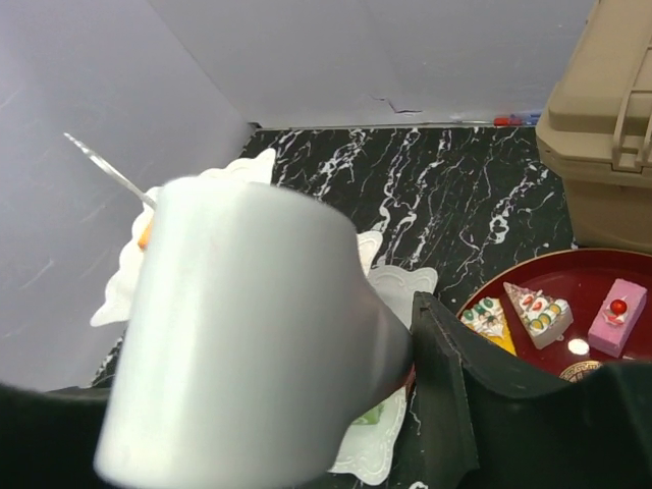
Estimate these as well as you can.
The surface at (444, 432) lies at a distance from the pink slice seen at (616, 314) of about 0.381 m.
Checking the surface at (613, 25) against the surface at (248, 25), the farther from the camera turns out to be the surface at (248, 25).
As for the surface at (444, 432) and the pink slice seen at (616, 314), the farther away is the pink slice seen at (616, 314).
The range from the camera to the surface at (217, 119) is 0.942 m.
